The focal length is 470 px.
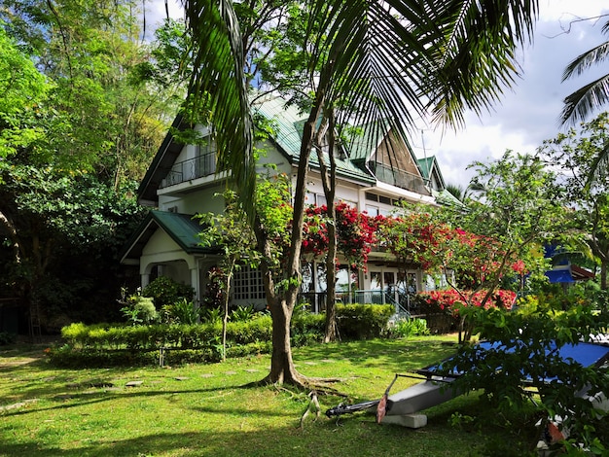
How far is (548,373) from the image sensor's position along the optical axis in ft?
9.42

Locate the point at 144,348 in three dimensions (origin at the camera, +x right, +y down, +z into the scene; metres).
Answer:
(-3.97, 2.98, 11.60)

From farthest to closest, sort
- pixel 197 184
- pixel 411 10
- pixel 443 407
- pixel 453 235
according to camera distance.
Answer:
pixel 197 184
pixel 453 235
pixel 443 407
pixel 411 10

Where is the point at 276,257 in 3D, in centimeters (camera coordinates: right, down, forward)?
(-70, 73, 1181)

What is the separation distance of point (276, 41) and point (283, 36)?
7.6 inches

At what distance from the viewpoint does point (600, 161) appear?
487 inches

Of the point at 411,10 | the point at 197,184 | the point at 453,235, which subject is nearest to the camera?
the point at 411,10

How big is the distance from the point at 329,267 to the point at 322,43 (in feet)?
43.0

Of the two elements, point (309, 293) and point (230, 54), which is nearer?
point (230, 54)

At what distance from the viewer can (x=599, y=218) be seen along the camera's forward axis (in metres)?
14.8

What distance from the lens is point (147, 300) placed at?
42.4ft

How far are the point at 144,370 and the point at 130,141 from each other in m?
19.6

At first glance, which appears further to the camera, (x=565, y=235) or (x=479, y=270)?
(x=479, y=270)

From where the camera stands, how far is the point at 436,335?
18031mm

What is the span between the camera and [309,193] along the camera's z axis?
19.4 m

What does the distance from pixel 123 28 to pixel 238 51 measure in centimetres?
2352

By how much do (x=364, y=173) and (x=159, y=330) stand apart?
12767mm

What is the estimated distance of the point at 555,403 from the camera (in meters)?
2.68

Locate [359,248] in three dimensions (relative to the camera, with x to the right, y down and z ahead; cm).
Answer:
(205, 74, 1744)

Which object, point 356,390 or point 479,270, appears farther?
point 479,270

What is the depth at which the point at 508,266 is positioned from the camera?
13.8 metres

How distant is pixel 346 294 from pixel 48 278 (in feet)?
39.3

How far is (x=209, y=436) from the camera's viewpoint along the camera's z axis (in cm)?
571
